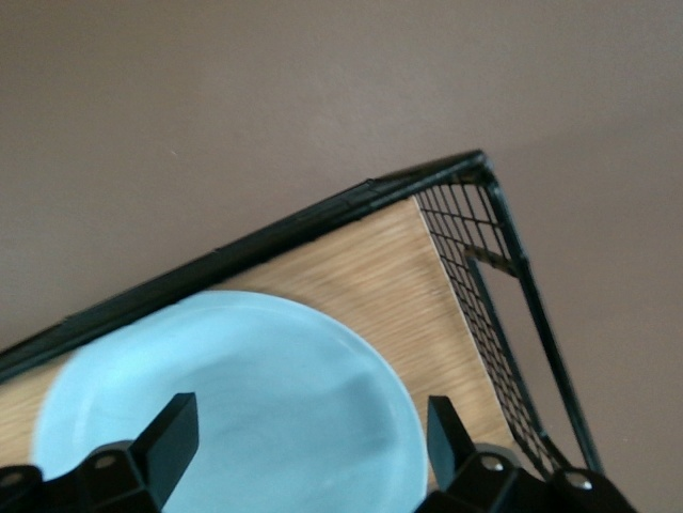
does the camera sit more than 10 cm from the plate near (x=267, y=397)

Yes

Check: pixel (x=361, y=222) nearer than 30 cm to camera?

Yes

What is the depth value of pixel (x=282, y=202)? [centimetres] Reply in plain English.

Pixel (x=282, y=202) lies at roughly 34.9 cm from the camera.

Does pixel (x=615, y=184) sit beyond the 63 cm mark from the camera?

No

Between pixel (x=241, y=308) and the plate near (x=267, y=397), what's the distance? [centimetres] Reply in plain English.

The distance from pixel (x=241, y=308) to the plate near (x=267, y=397) is 5.0 cm.

